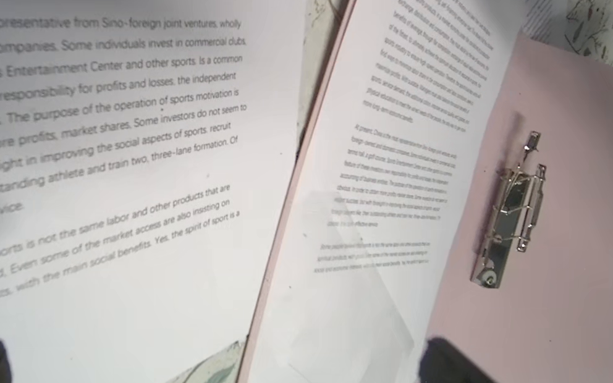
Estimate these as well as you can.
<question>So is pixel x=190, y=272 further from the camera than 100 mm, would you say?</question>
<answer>yes</answer>
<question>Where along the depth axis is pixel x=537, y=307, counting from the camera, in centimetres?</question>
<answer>44.8</answer>
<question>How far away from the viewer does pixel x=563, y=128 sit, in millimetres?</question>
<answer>418</answer>
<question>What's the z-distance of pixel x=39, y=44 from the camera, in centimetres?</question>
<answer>10.2</answer>
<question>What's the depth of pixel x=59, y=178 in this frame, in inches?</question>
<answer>4.7</answer>
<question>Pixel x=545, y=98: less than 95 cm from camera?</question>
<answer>yes</answer>
